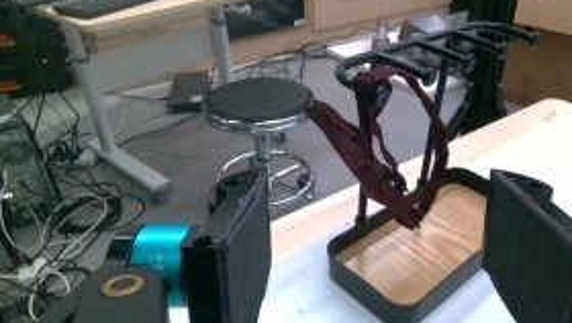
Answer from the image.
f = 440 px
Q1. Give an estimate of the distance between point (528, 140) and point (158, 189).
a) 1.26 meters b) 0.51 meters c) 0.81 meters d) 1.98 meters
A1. a)

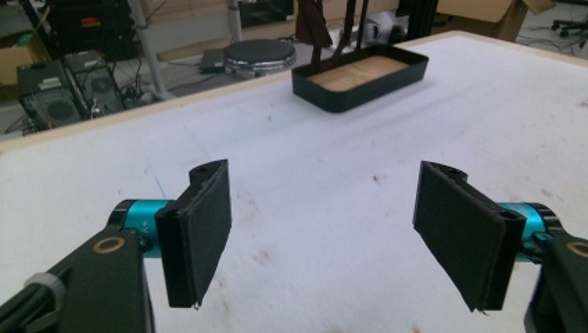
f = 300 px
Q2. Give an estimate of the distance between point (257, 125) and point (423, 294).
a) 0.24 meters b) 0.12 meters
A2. a)

